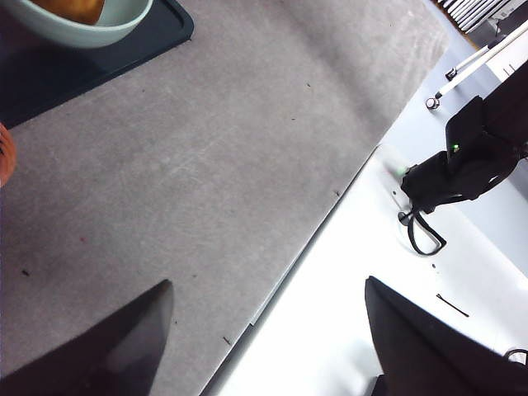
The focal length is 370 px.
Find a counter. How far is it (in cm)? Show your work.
Position in the image: (207, 182)
Edges: (86, 94), (301, 248)
Apparent size = √((301 − 86)² + (248 − 94)²) = 264 px
Real size ≈ 25.3 cm
Distance = focal length × real size ÷ apparent size = 370 × 25.3 ÷ 264 = 35.5 cm
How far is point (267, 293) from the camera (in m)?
0.352
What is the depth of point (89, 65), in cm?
34.9
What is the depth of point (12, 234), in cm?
26.7
